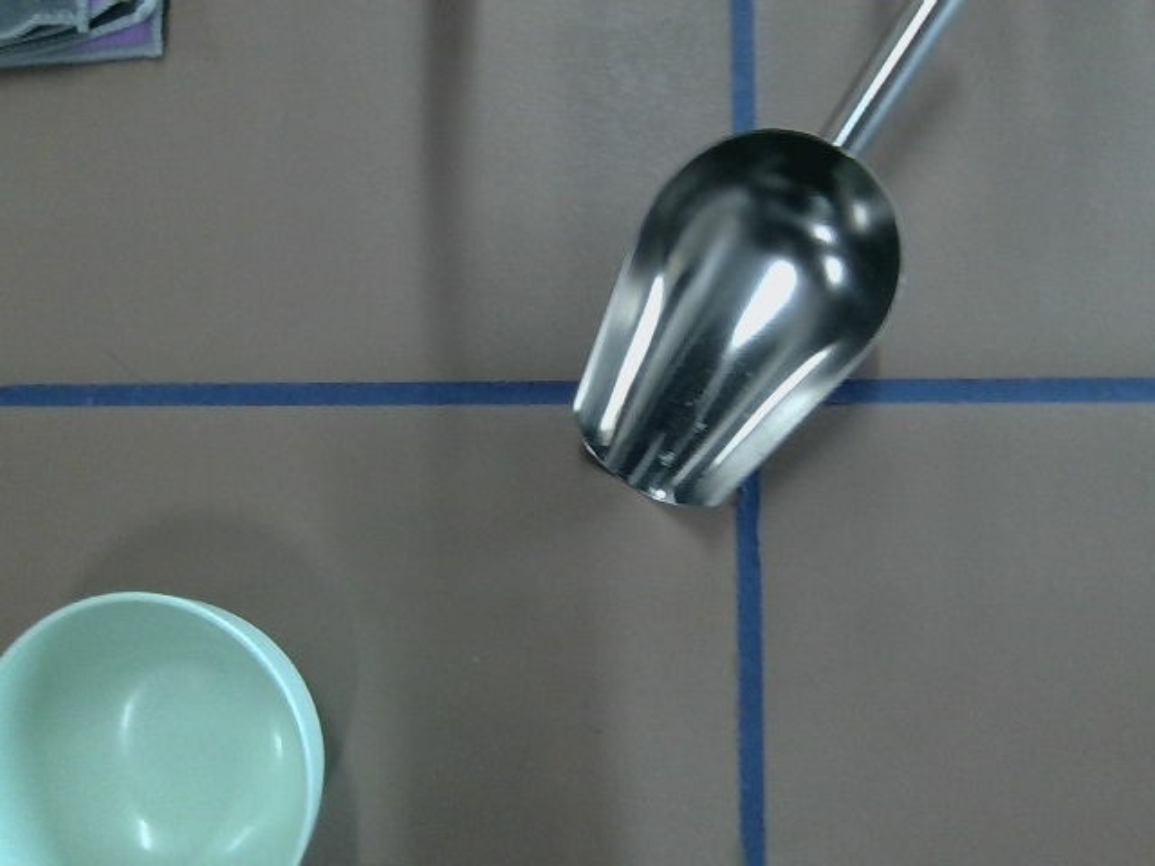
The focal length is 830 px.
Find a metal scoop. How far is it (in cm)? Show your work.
Position in the image: (751, 296)
Edge pixels: (666, 185), (894, 289)
Span in the image = sqrt((894 - 666)^2 + (289 - 185)^2) = 251 px
True span ≈ 9.3 cm
Distance = focal length * true span / span in the image = 830 * 9.3 / 251 = 30.8 cm
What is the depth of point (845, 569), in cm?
33.8
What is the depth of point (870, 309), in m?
0.310
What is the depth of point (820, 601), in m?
0.338
